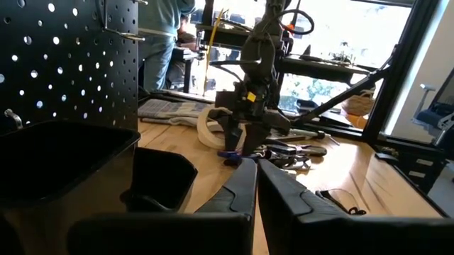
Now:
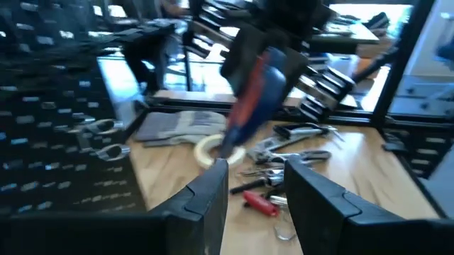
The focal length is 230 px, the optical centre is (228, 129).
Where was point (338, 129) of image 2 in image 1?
[332, 136]
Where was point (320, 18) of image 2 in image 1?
moved
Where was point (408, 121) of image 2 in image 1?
[399, 141]
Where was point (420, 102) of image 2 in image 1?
hidden
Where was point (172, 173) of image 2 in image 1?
[166, 142]
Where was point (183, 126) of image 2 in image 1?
[183, 111]
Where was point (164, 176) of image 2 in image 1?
[157, 142]
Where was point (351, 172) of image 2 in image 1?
[346, 168]
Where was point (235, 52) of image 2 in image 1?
moved
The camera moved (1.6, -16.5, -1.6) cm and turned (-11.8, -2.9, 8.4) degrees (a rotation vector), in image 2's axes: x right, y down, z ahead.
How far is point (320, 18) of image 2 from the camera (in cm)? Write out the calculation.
Same point in image 1: it moved, so can't triangulate
Depth by eye ≈ 21.3 cm
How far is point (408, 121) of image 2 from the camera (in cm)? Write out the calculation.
Same point in image 1: (399, 141)
Lens distortion: small
Without the rotation = (399, 141) rotated by (11.8, 2.9, -8.4) degrees = (418, 65)
Parallax in y = 65 - 121 = -56 px
Pixels from centre = 65 - 129 = -64 px
Depth = (focal length × move down - pixels from centre × move ahead) / parallax = (230 × (-16.5) - (-64) × (-1.6)) / (-56) = (-3795 - 102.4) / (-56) = -3897.4 / (-56) = 69.6 cm
